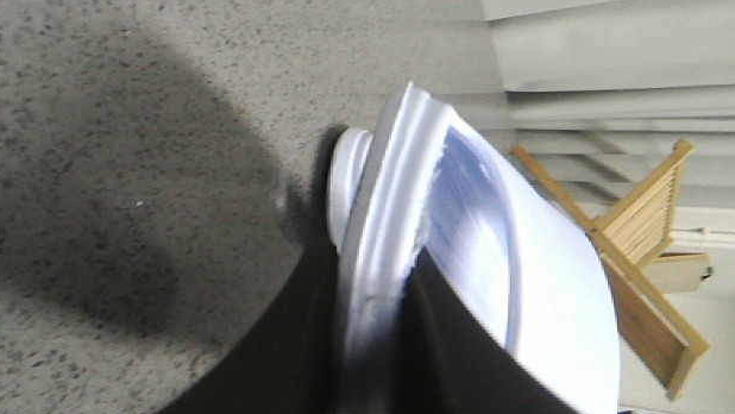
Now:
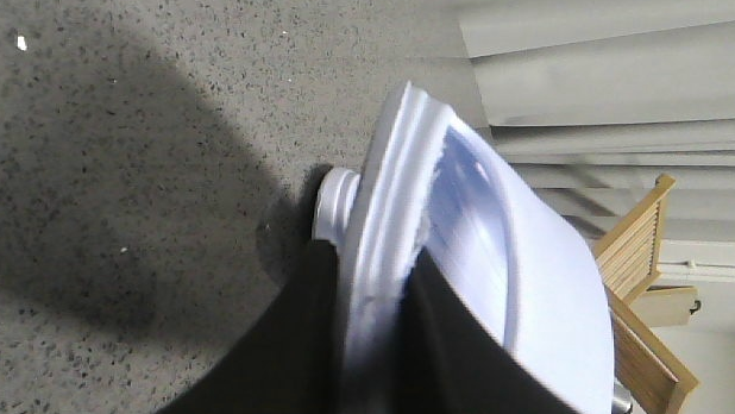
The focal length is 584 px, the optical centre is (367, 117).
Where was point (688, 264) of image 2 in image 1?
[702, 231]
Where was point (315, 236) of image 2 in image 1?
[331, 195]
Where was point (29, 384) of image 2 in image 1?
[46, 335]
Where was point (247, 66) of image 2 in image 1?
[262, 21]
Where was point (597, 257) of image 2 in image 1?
[610, 225]
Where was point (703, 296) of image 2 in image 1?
[716, 263]
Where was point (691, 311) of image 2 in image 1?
[703, 277]
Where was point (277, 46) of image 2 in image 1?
[293, 2]
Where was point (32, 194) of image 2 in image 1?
[46, 145]
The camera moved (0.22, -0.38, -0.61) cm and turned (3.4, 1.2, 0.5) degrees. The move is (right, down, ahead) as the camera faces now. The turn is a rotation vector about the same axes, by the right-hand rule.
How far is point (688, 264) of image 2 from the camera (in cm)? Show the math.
In image 1: (702, 231)
Lens distortion: small
Corrected for the turn = (702, 231) rotated by (-3.4, -1.2, -0.5) degrees = (691, 263)
Disparity in x = 691 - 688 = 3 px, too small to triangulate
Depth by eye ≈ 125.2 cm
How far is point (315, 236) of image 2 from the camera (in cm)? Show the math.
In image 1: (331, 195)
Lens distortion: small
Corrected for the turn = (331, 195) rotated by (-3.4, -1.2, -0.5) degrees = (319, 231)
Disparity in y = 231 - 236 = -5 px, too small to triangulate
Depth by eye ≈ 33.4 cm
